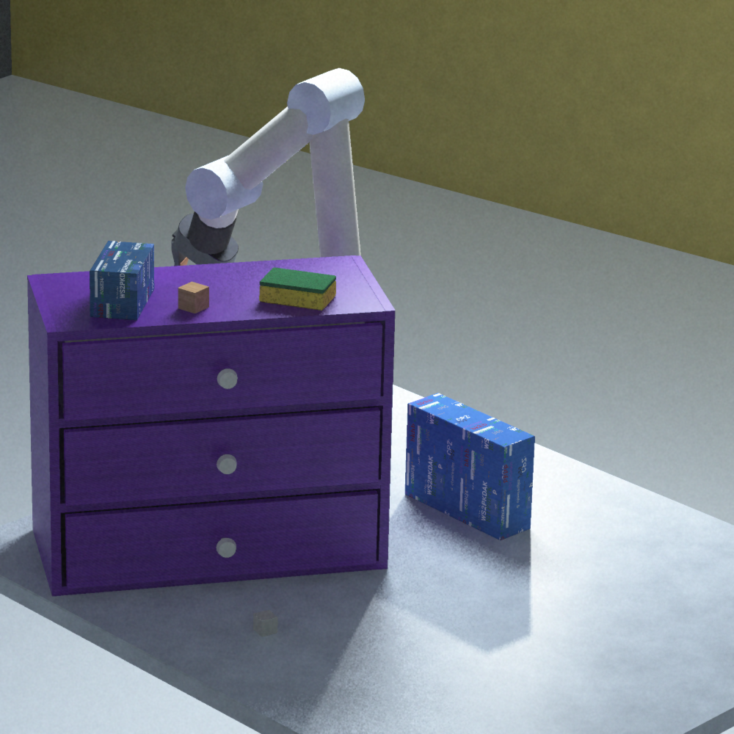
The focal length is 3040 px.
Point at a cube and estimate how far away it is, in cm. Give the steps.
Pixel: (193, 297)
Edges: (177, 297), (208, 297)
Size in the image = 208 - 177 = 31 px
Physical size ≈ 4.2 cm
Distance = focal length × physical size / size in the image = 3040 × 4.2 / 31 = 411.9 cm
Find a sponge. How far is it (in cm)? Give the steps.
Pixel: (297, 288)
Edges: (259, 283), (335, 293)
Size in the image = √((335 - 259)² + (293 - 283)²) = 77 px
Physical size ≈ 10.7 cm
Distance = focal length × physical size / size in the image = 3040 × 10.7 / 77 = 422.4 cm
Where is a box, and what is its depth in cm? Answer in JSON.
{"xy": [122, 280], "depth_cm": 409.5}
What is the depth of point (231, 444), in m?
4.179
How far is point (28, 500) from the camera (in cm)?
644.1
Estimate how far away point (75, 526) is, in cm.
417.4
